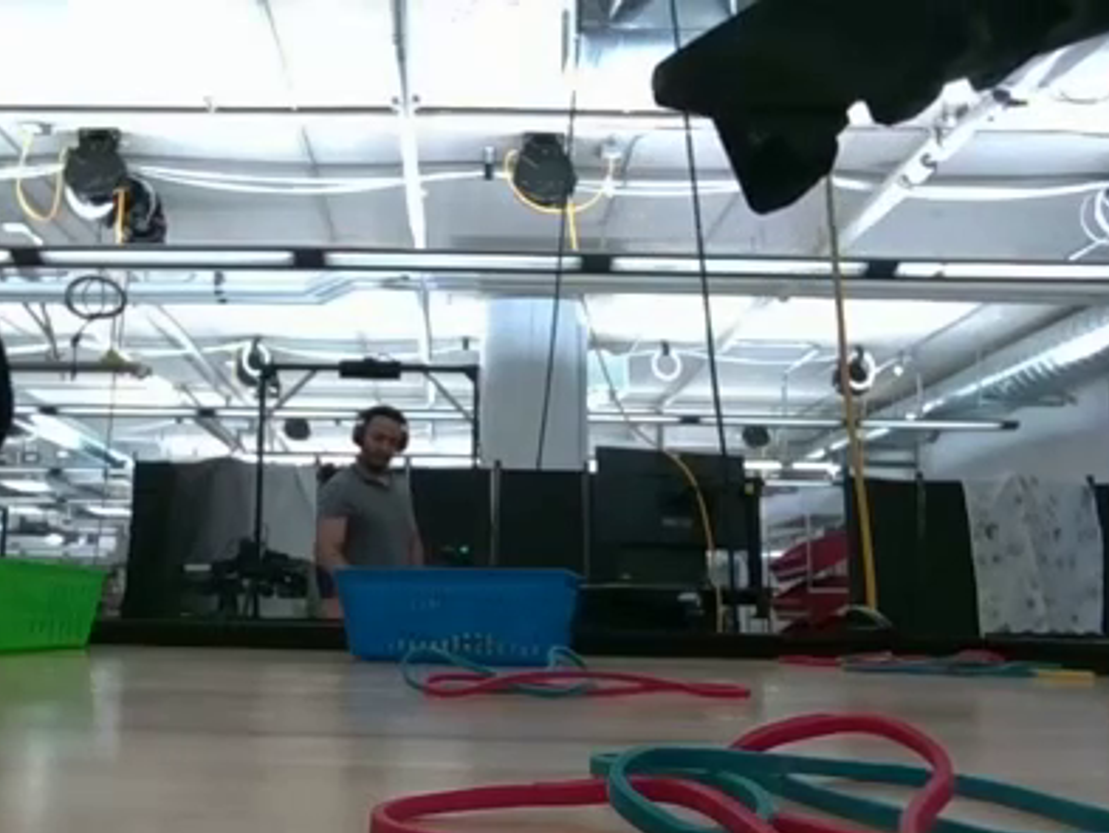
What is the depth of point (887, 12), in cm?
29.0
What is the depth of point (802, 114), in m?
0.323
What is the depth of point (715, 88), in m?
0.305
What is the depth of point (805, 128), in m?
0.331
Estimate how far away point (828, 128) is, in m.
0.331
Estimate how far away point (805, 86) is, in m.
0.303
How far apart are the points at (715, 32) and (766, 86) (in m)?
0.025
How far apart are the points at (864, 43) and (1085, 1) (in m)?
0.081
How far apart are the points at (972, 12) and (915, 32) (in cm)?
3.6
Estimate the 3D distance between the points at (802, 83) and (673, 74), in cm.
4.2
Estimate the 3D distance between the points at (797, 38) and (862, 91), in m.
0.028
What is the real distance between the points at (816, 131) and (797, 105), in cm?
1.6
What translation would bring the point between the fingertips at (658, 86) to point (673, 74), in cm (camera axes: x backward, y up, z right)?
0.4, 0.2, 0.4
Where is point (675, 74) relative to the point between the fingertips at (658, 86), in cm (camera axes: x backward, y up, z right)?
0.5, 0.2, 0.5
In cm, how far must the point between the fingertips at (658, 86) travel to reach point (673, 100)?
0.7
